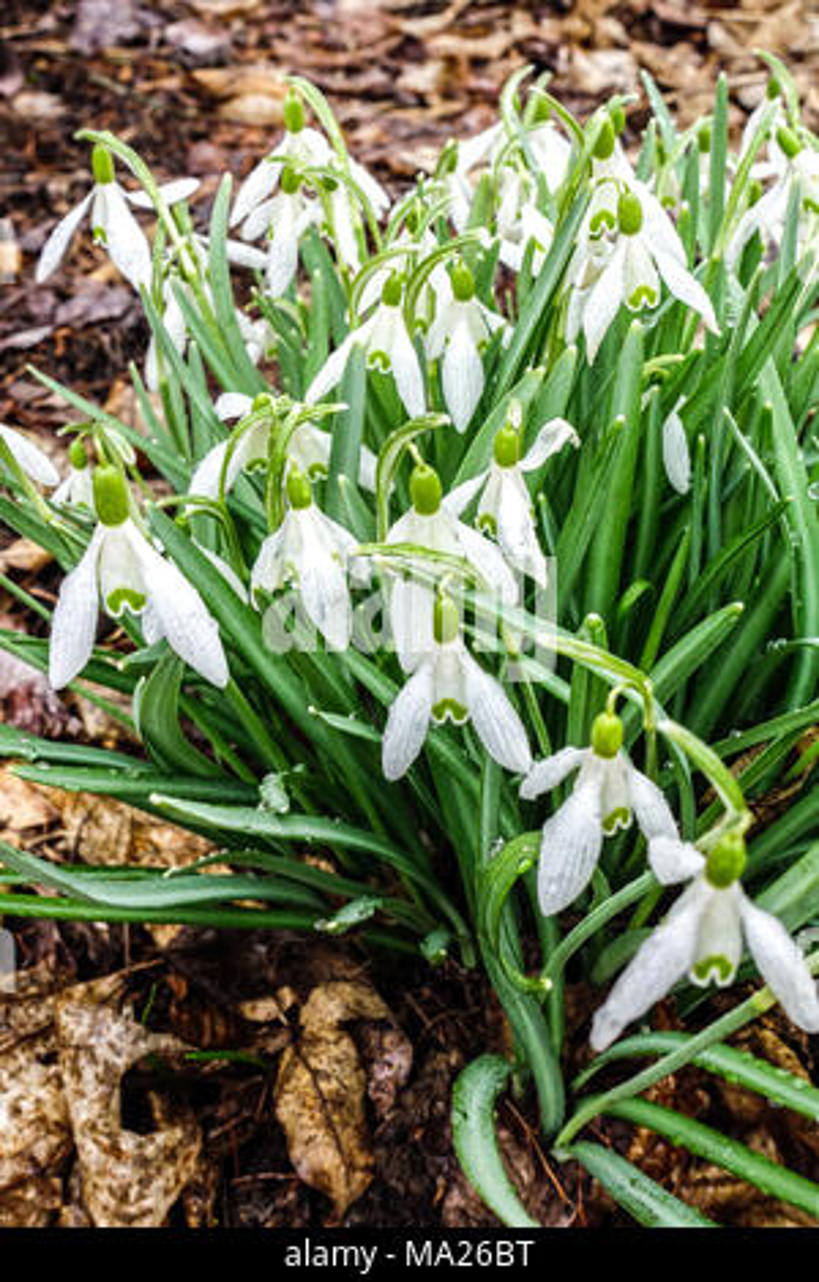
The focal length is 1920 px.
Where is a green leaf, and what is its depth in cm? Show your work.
Pixel: (484, 1138)
Edge pixels: (473, 1062), (503, 1223)
Span in pixels = √((503 − 473)² + (1223 − 1062)²) = 164 px
Real span ≈ 2.9 cm
Depth = focal length × real span / span in pixels = 1920 × 2.9 / 164 = 34.0 cm
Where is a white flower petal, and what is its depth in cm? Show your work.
Pixel: (651, 969)
Edge pixels: (593, 1048), (702, 890)
Span in pixels = √((702 − 593)² + (1048 − 890)²) = 192 px
Real span ≈ 2.7 cm
Depth = focal length × real span / span in pixels = 1920 × 2.7 / 192 = 27.0 cm
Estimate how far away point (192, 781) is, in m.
0.377
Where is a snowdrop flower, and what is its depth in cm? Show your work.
Pixel: (129, 590)
Edge pixels: (94, 475), (219, 686)
Span in pixels = √((219 − 94)² + (686 − 475)²) = 245 px
Real span ≈ 4.0 cm
Depth = focal length × real span / span in pixels = 1920 × 4.0 / 245 = 31.3 cm
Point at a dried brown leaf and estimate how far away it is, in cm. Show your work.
Pixel: (99, 1103)
Edge pixels: (85, 986), (151, 1226)
Span in pixels = √((151 − 85)² + (1226 − 986)²) = 249 px
Real span ≈ 5.1 cm
Depth = focal length × real span / span in pixels = 1920 × 5.1 / 249 = 39.3 cm
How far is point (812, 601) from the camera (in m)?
0.366
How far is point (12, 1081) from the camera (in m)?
0.403
